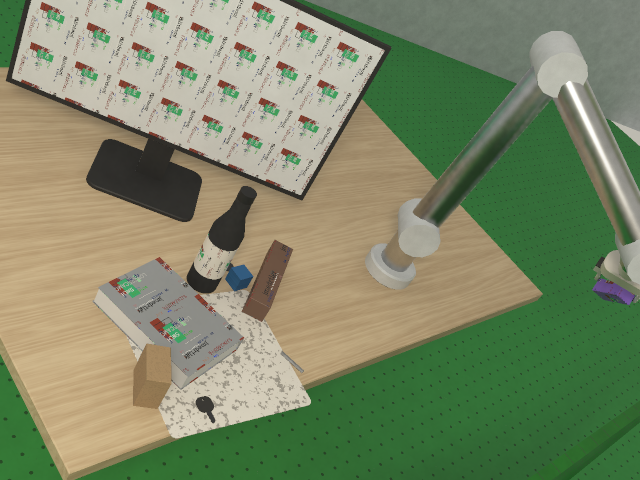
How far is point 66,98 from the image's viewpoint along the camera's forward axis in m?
1.44

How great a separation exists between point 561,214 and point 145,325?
9.962 ft

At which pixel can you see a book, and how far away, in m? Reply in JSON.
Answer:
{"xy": [168, 319], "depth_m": 1.274}

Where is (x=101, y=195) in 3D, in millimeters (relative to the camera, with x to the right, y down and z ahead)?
(-423, -86, 1474)

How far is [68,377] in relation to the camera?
3.782ft

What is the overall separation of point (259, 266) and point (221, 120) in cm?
29.9

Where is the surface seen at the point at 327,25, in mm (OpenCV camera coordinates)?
(13, -377, 1338)

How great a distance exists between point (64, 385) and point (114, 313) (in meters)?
0.16

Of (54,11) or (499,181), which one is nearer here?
(54,11)

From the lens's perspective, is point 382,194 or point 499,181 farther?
point 499,181

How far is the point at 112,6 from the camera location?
132.6 cm

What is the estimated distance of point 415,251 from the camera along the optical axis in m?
1.62

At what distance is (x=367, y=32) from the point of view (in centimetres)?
444.2

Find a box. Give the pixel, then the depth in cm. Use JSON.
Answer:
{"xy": [152, 376], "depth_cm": 113.5}

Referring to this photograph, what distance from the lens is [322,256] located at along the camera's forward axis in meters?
1.65

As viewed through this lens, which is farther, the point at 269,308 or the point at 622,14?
the point at 622,14

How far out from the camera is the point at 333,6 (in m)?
4.41

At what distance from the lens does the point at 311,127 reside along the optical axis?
1469 millimetres

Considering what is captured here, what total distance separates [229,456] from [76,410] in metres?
0.89
